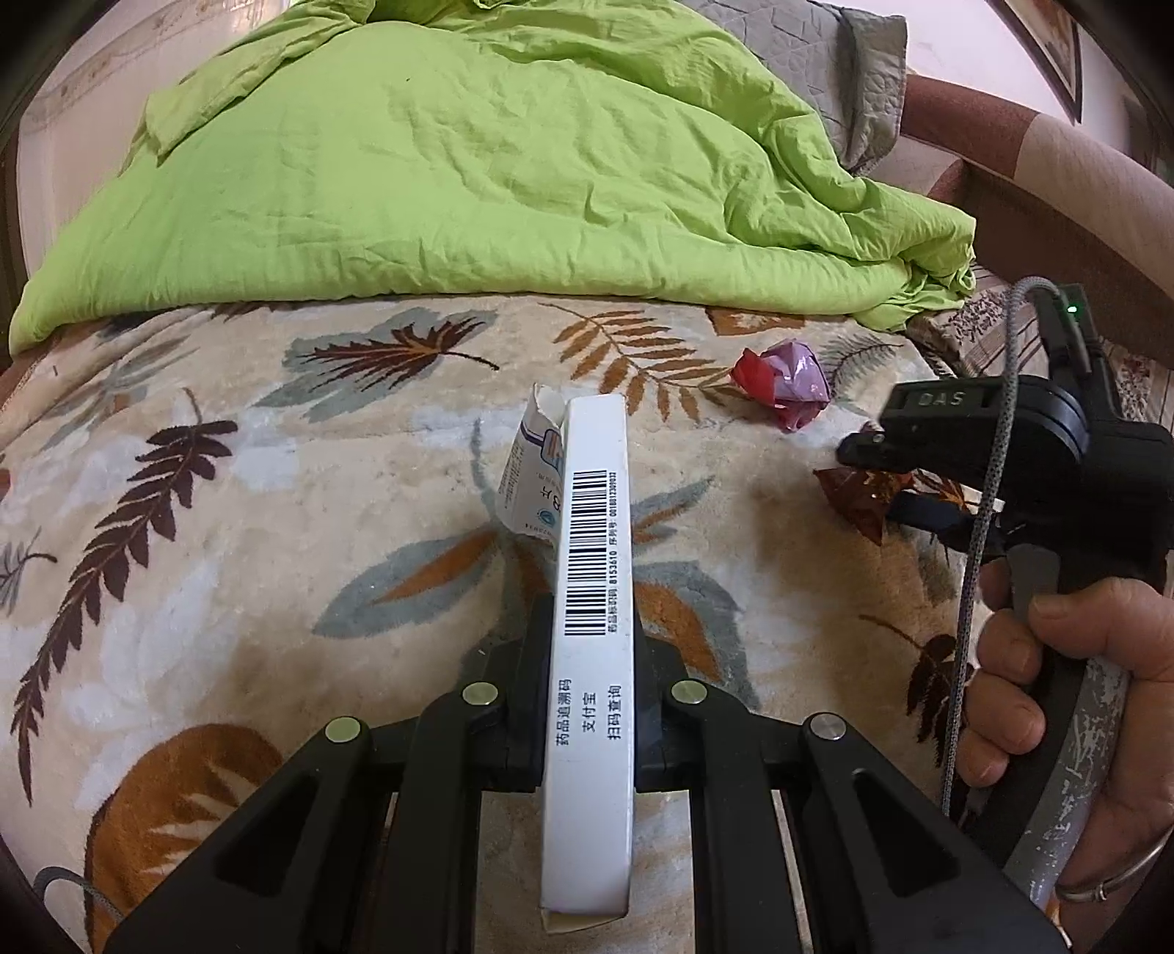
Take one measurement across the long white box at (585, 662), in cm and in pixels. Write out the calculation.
Physical size ≈ 1.4 cm
Endpoints: (549, 662), (634, 664)
Size in the image = √((634 - 549)² + (664 - 662)²) = 85 px
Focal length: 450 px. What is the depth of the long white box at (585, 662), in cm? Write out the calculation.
Distance from the camera = focal length × physical size / size in the image = 450 × 1.4 / 85 = 7.4 cm
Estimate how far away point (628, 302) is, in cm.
35.6
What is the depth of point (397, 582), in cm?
15.0
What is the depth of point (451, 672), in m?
0.13
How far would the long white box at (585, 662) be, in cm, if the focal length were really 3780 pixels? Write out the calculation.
Distance from the camera = focal length × physical size / size in the image = 3780 × 1.4 / 85 = 62.3 cm
